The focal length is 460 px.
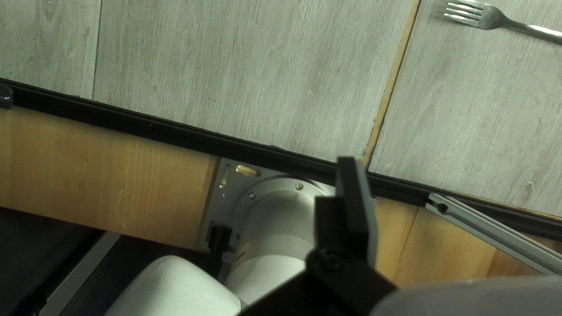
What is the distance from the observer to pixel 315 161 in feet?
1.725

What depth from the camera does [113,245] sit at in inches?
33.25

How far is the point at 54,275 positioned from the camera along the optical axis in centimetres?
72.7

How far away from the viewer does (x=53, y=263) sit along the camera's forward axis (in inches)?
29.32

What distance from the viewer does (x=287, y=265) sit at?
37.1cm

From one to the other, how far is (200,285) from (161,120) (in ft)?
0.946

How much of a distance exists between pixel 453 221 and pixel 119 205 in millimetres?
385

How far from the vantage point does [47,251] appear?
728 millimetres

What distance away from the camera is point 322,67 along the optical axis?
49.2 centimetres

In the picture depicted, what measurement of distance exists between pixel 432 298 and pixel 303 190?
0.430m

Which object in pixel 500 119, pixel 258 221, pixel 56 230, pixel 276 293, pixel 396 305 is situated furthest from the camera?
pixel 56 230

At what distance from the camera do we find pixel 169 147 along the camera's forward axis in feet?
1.748

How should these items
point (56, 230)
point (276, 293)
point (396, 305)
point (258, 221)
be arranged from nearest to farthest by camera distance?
point (396, 305)
point (276, 293)
point (258, 221)
point (56, 230)

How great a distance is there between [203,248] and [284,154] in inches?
6.24

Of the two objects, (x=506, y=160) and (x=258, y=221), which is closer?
(x=258, y=221)

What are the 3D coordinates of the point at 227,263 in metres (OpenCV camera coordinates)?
(-0.065, 0.128, 0.563)

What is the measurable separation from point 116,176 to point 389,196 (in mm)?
316

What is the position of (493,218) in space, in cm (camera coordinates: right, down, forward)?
(24.5, 6.9, 51.7)

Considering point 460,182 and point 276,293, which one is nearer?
point 276,293

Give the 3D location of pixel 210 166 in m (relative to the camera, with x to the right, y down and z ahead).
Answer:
(-0.080, 0.010, 0.536)

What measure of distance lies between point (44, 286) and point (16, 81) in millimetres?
335

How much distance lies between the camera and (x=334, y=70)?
49.2cm

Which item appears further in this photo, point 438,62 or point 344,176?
point 438,62
